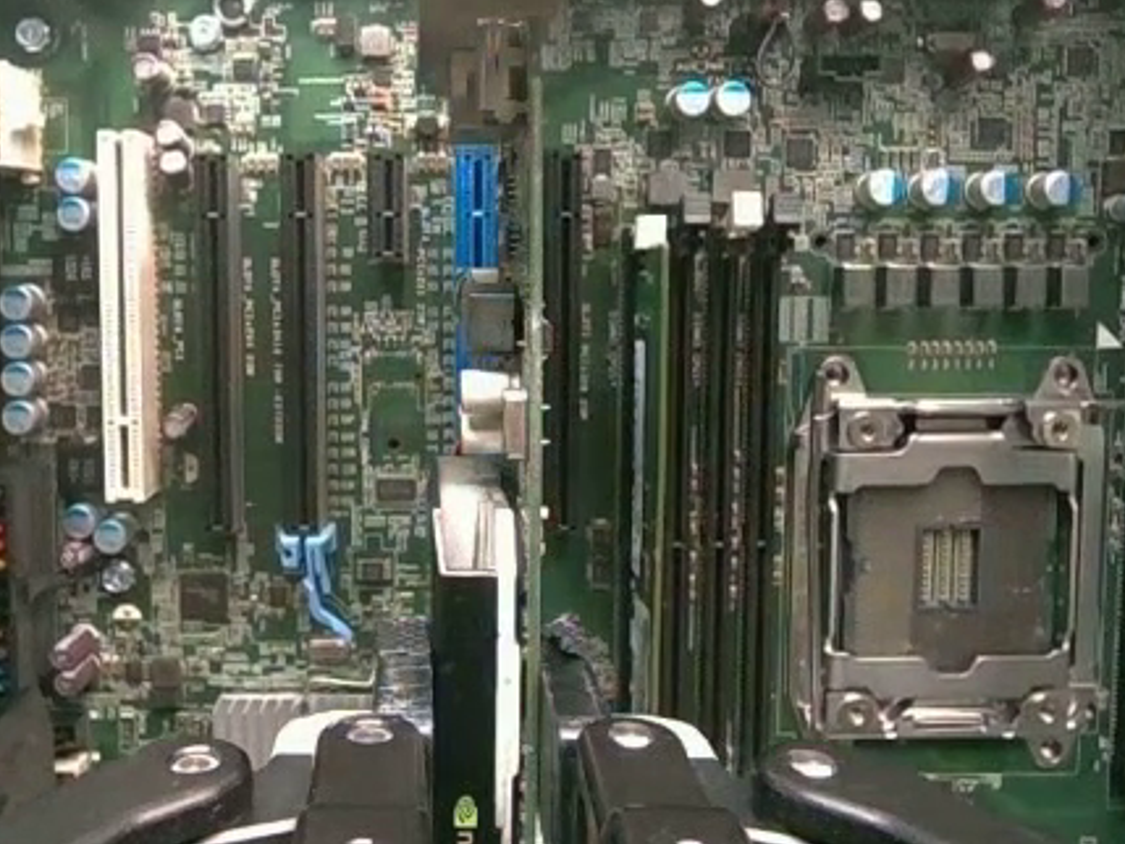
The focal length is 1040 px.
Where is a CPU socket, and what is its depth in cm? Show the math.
Pixel: (950, 515)
Edges: (947, 397), (947, 737)
Size in pixels = 737 - 397 = 340 px
Physical size ≈ 8.5 cm
Distance = focal length * physical size / size in pixels = 1040 * 8.5 / 340 = 26.0 cm
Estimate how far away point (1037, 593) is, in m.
0.250
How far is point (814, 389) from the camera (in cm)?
24.7
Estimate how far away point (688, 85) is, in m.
0.238
